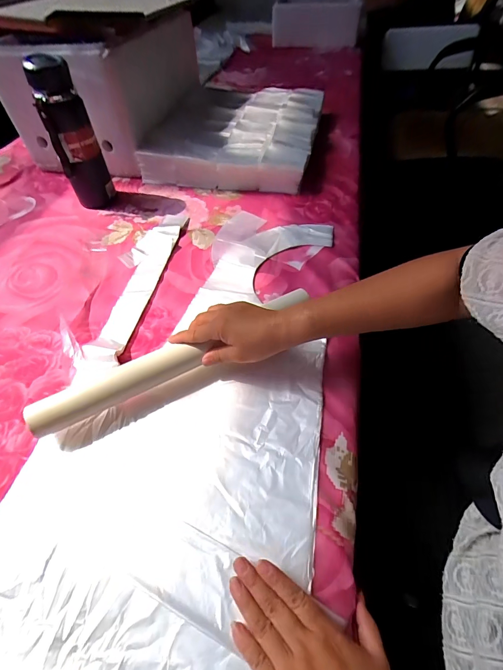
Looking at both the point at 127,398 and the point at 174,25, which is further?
the point at 174,25

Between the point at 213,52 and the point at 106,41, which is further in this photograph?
the point at 213,52

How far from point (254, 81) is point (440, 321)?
1.304 metres

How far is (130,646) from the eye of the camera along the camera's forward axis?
10.95 inches

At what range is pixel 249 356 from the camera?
388 millimetres

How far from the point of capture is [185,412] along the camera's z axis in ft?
1.337

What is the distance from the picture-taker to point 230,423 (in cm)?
39.5

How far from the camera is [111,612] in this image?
0.952 ft

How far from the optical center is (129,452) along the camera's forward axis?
0.381m

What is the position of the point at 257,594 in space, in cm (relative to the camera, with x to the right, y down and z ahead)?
(0.5, 21.5, 28.5)

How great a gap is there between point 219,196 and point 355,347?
440 mm

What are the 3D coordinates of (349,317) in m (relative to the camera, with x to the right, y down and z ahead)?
(0.104, -0.019, 0.367)

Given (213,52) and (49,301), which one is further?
(213,52)

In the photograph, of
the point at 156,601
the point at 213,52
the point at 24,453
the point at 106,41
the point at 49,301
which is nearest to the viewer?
the point at 156,601

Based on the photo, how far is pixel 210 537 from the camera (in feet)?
1.065

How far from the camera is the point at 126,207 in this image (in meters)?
0.683

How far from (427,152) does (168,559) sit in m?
1.597

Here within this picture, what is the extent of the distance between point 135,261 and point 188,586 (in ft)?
1.523

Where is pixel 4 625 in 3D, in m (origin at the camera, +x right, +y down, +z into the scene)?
(-0.204, 0.241, 0.285)

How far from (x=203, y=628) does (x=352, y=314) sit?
312 mm

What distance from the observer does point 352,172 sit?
30.18 inches

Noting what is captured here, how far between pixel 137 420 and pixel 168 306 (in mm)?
183

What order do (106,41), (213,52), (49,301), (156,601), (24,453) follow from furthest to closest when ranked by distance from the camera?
(213,52) → (106,41) → (49,301) → (24,453) → (156,601)
